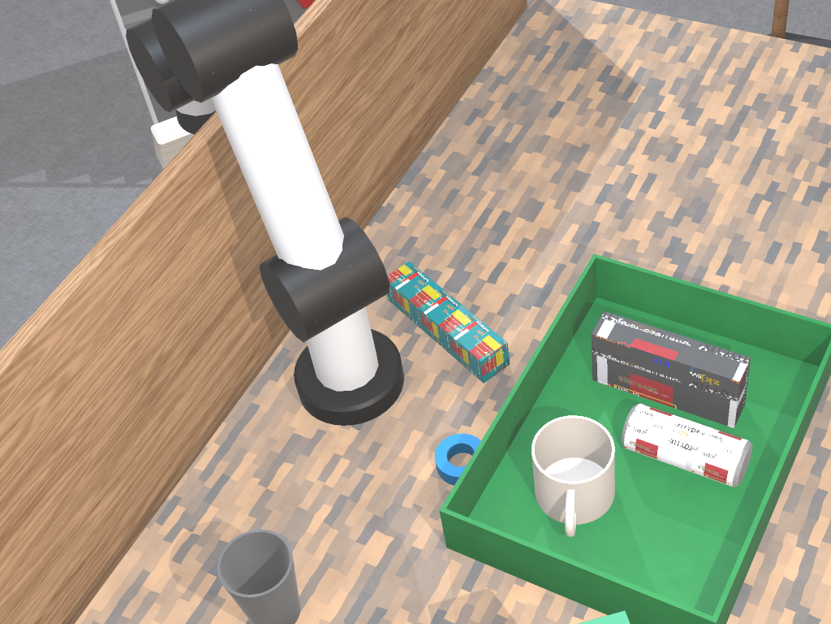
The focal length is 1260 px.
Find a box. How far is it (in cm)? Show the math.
Position in the image: (669, 369)
Edges: (592, 345), (746, 394)
Size in pixels = √((746 - 592)² + (394 - 345)²) = 162 px
Physical size ≈ 17.8 cm
Distance = focal length · physical size / size in pixels = 1260 · 17.8 / 162 = 138.4 cm
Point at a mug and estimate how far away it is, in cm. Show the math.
Position in the image: (574, 461)
Edges: (570, 416), (579, 523)
Size in pixels = √((579 - 570)² + (523 - 416)²) = 107 px
Physical size ≈ 11.5 cm
Distance = focal length · physical size / size in pixels = 1260 · 11.5 / 107 = 135.4 cm
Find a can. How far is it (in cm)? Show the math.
Position in the image: (686, 444)
Edges: (625, 424), (747, 466)
Size in pixels = √((747 - 625)² + (466 - 424)²) = 129 px
Physical size ≈ 13.7 cm
Distance = focal length · physical size / size in pixels = 1260 · 13.7 / 129 = 133.8 cm
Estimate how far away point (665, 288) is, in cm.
150.3
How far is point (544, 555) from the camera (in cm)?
127.0
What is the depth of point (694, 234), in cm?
163.3
